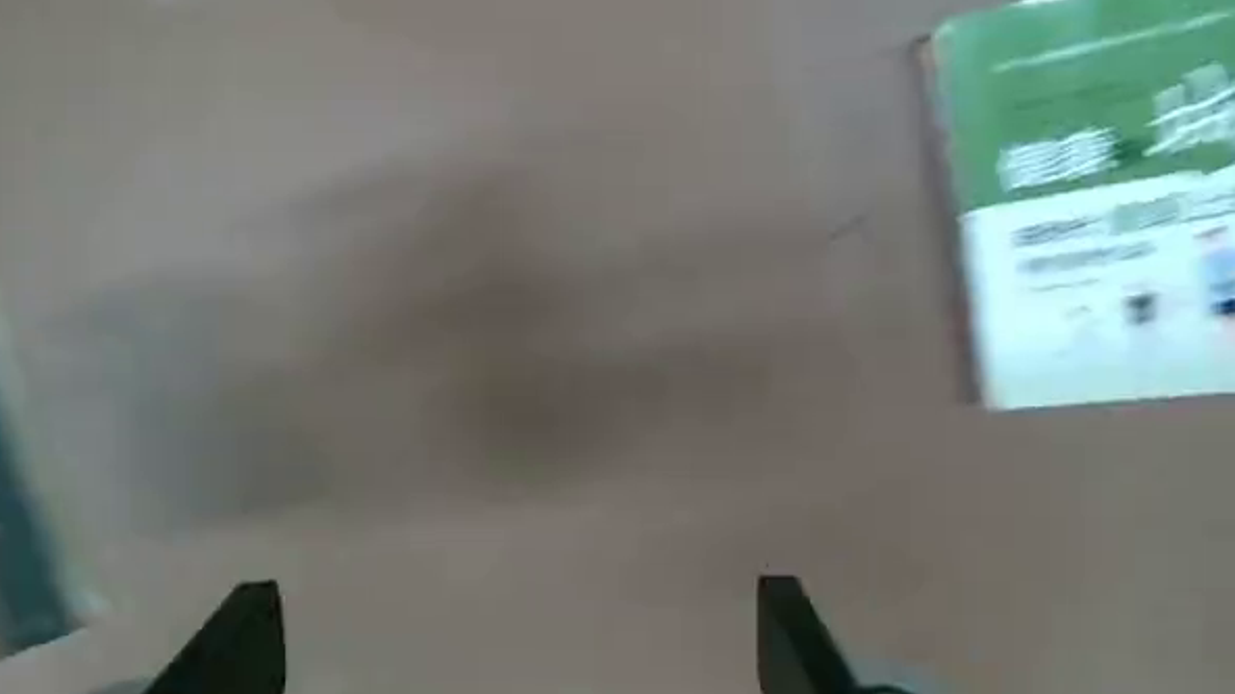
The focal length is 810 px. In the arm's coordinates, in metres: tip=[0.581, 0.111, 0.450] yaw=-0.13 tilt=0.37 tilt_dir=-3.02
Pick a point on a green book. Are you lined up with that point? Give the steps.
Green book: at (1084, 96)
Where the gripper would land: (785, 254)
Gap right in the picture ~ 0.164 m
Gap up in the picture ~ 0.102 m
Picture right, in the arm's axes = (cos(yaw), sin(yaw)) = (cos(-0.13), sin(-0.13)) = (0.992, -0.130)
Picture up, in the arm's axes = (-sin(yaw), cos(yaw)) = (0.130, 0.992)
Move = gap right * picture right + gap up * picture up = 0.164 * (0.992, -0.130) + 0.102 * (0.130, 0.992) = (0.176, 0.080) m
Target = tip + move = (0.581, 0.111) + (0.176, 0.080) = (0.757, 0.191) m
Length of the move = sqrt(0.176**2 + 0.080**2) = 0.193 m
Lined up (within 0.02 m)? 0.193 >= 0.02, so no
